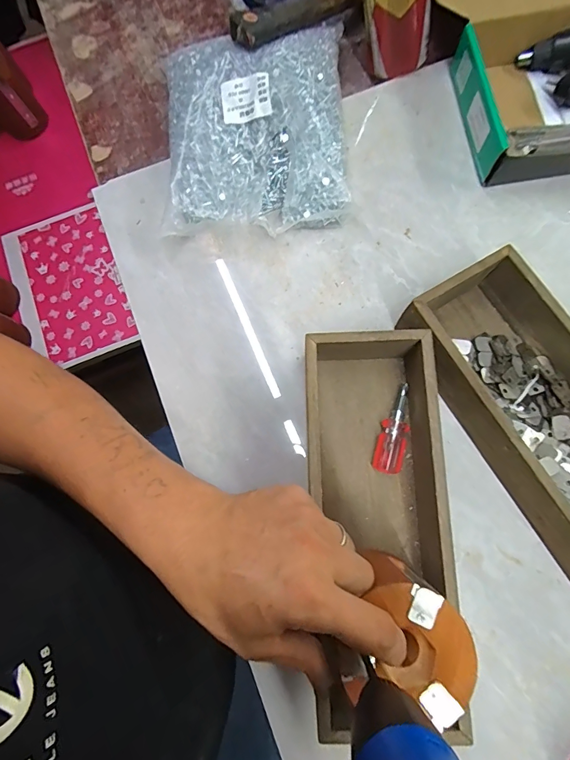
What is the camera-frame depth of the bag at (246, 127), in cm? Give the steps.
Edges: (274, 41), (273, 234)
Actual size parallel to the image plane ≈ 19.8 cm
Size in the image = √((274 - 273)² + (234 - 41)²) = 193 px
Focal length ≈ 400 px
Depth = focal length · actual size / size in the image = 400 · 19.8 / 193 = 41.0 cm
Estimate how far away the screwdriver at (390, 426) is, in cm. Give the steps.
Edges: (406, 382), (384, 473)
Actual size parallel to the image plane ≈ 8.2 cm
Size in the image = √((406 - 384)² + (473 - 382)²) = 94 px
Depth = focal length · actual size / size in the image = 400 · 8.2 / 94 = 34.9 cm
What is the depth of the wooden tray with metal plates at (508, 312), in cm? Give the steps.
Edges: (395, 326), (569, 578)
Actual size parallel to the image plane ≈ 25.5 cm
Size in the image = √((569 - 395)² + (578 - 326)²) = 306 px
Depth = focal length · actual size / size in the image = 400 · 25.5 / 306 = 33.3 cm
